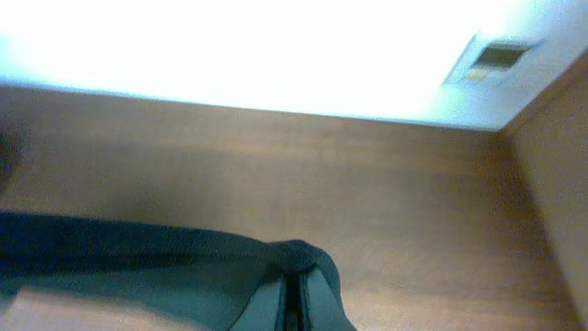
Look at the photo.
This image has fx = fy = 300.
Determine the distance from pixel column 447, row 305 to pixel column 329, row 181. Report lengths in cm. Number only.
32.1
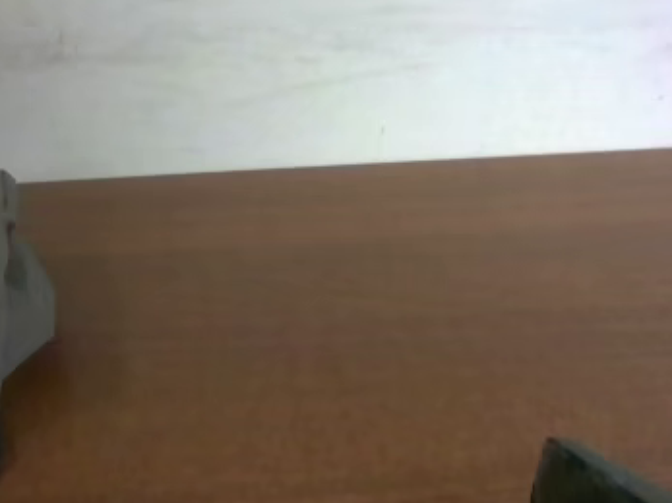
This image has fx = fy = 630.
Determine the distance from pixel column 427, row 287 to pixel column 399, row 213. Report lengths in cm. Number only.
11.2
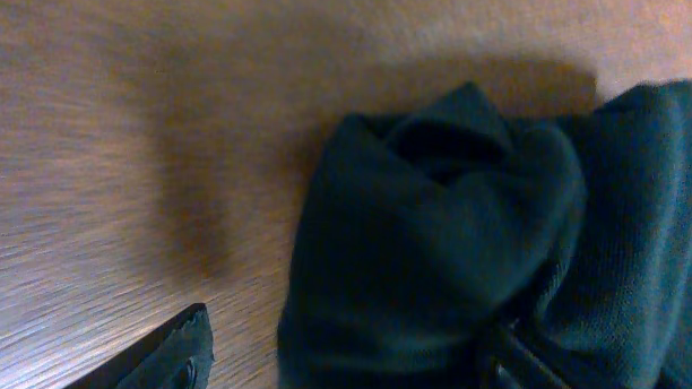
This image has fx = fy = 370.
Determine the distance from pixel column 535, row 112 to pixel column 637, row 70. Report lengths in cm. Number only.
7.3
